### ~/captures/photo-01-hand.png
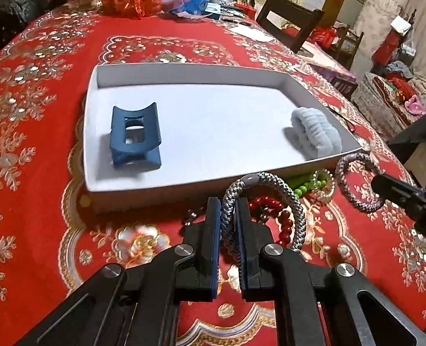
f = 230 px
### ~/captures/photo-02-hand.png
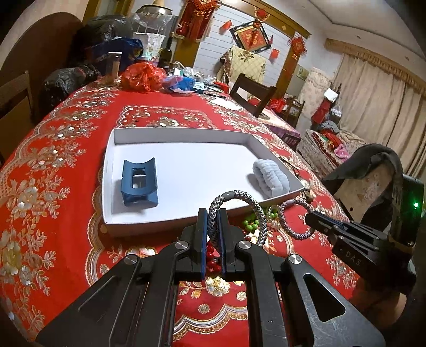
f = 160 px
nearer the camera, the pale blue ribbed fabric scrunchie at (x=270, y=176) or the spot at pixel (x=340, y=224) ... The spot at pixel (x=340, y=224)
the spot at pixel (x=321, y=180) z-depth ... 1039 millimeters
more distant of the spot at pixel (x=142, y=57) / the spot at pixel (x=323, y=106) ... The spot at pixel (x=323, y=106)
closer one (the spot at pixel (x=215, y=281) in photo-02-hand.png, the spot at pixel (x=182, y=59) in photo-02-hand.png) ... The spot at pixel (x=215, y=281) in photo-02-hand.png
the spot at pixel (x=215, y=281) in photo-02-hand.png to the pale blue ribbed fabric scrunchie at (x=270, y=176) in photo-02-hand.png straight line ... 206 millimeters
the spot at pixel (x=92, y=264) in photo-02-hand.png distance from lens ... 125 millimeters
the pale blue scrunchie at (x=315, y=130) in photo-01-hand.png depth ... 284 millimeters
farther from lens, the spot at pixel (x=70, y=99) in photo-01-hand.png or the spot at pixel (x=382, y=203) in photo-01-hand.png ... The spot at pixel (x=70, y=99) in photo-01-hand.png
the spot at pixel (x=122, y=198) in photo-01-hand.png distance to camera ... 170 millimeters
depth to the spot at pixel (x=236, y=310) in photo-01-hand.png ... 155 millimeters
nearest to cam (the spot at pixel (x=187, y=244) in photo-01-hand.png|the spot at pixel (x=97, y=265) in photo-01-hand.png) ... The spot at pixel (x=187, y=244) in photo-01-hand.png
